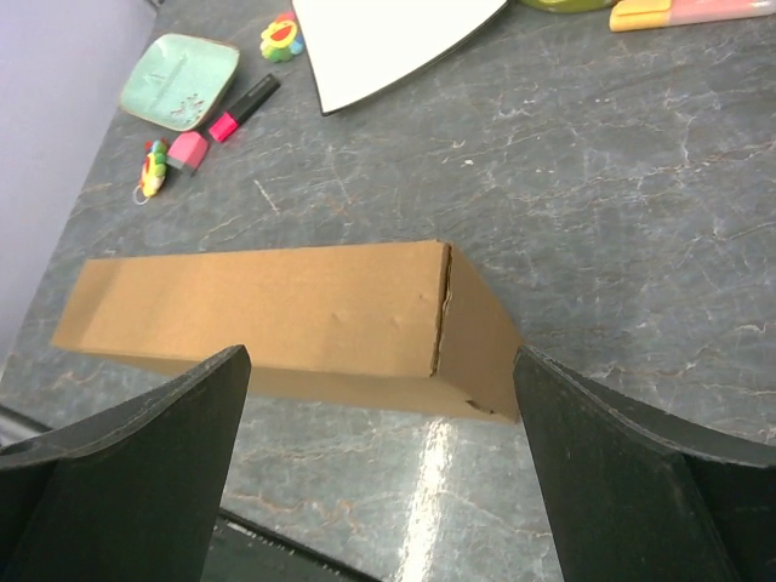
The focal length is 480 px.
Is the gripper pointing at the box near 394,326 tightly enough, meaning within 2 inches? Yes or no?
Yes

